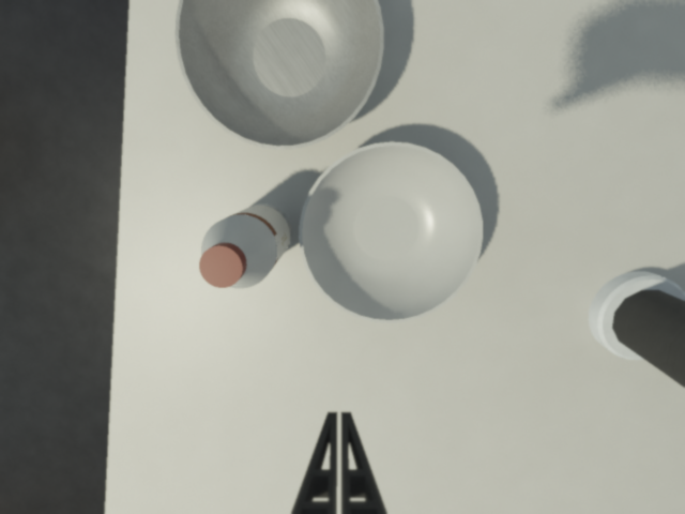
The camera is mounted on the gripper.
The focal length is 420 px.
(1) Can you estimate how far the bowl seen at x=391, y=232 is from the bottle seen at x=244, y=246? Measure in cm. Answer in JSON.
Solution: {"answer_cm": 16.6}
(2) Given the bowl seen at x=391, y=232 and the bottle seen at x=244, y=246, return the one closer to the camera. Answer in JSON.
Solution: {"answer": "bottle"}
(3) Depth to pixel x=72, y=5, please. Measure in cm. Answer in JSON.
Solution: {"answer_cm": 95.6}
